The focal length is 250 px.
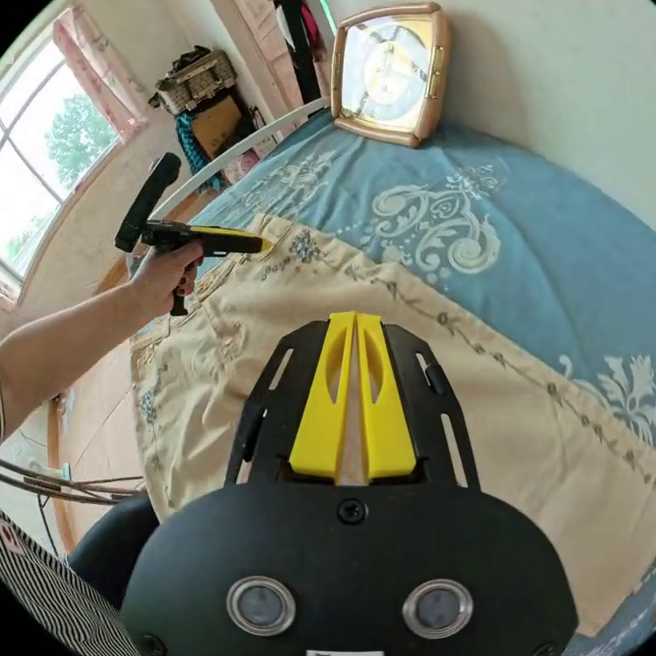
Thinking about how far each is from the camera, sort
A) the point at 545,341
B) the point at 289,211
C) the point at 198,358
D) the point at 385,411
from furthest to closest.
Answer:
the point at 289,211 > the point at 198,358 > the point at 545,341 > the point at 385,411

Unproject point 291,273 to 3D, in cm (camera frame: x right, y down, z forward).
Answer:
(-6.2, -9.0, 40.2)

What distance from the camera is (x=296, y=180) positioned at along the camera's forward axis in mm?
576

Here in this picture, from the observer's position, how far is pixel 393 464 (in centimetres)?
5.9

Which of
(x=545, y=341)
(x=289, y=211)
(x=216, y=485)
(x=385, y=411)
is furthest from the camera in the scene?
(x=289, y=211)

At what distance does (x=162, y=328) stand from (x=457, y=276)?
588 mm

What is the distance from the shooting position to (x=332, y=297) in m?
0.336

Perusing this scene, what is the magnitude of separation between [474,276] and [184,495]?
21.75 inches

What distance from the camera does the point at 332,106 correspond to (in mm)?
594

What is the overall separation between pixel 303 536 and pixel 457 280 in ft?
1.111

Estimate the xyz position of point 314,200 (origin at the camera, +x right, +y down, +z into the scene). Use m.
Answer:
(-0.035, -0.282, 0.506)

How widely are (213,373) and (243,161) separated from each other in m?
1.983

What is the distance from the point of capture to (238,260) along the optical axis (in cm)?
47.9

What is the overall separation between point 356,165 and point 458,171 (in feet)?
0.799

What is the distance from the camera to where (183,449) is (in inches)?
13.23

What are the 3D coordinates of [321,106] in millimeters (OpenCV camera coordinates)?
(-45, -765, 648)

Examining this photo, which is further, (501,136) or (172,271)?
(501,136)

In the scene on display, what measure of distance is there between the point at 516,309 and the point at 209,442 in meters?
0.466

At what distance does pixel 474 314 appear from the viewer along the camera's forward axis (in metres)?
0.276

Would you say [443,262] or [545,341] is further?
[443,262]

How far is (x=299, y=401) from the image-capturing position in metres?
0.077

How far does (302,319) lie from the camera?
0.348 metres

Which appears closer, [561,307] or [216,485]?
[561,307]
